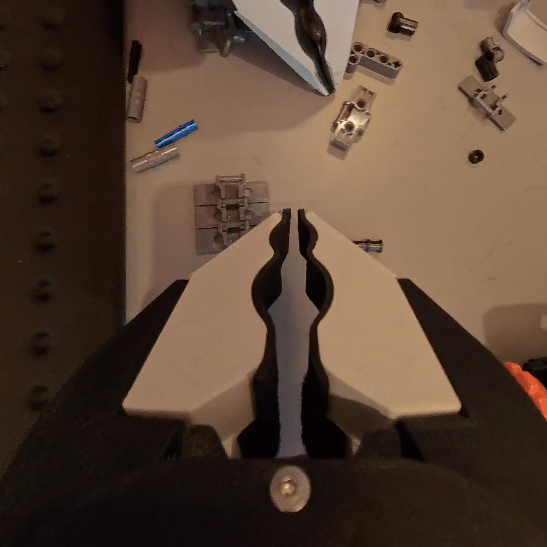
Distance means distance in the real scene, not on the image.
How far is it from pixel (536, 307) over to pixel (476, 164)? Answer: They're about 8.7 cm apart.
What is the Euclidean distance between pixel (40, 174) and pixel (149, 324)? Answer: Somewhere around 12.3 cm.
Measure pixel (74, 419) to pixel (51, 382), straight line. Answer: Roughly 10.7 cm in a straight line.
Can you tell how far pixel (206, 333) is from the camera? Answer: The camera is 8.1 cm from pixel (206, 333).
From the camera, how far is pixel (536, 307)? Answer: The depth is 18.7 cm.
